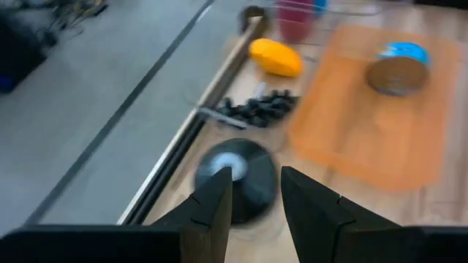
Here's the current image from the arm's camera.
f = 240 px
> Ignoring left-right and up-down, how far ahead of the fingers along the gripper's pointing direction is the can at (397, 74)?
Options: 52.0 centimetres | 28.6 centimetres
28.6 centimetres
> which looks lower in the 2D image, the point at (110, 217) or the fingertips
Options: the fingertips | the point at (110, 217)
the point at (110, 217)
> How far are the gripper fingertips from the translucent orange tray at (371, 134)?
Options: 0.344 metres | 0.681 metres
0.344 metres
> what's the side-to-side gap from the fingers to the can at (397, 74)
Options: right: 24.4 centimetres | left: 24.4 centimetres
right: 24.4 centimetres
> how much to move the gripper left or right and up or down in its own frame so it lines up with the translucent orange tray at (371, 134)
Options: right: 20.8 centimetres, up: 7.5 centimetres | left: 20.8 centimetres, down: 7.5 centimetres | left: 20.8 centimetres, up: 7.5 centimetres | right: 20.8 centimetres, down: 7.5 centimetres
right: 20.8 centimetres, down: 7.5 centimetres
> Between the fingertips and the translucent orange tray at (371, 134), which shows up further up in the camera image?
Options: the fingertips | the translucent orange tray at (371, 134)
the translucent orange tray at (371, 134)
